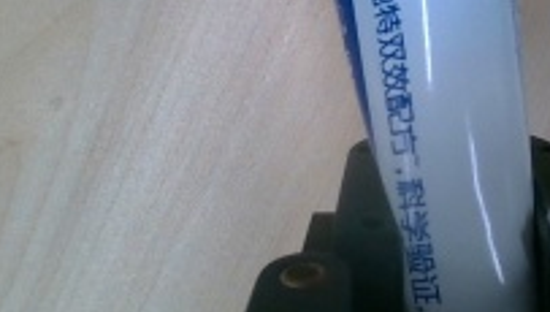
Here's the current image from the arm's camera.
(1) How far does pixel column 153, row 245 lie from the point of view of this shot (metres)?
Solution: 0.168
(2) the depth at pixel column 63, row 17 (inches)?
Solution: 6.6
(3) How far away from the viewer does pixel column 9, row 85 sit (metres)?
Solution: 0.169
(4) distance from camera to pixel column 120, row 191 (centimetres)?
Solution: 16.8
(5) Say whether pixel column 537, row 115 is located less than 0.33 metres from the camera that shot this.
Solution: yes
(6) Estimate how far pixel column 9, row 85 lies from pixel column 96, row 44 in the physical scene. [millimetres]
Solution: 24
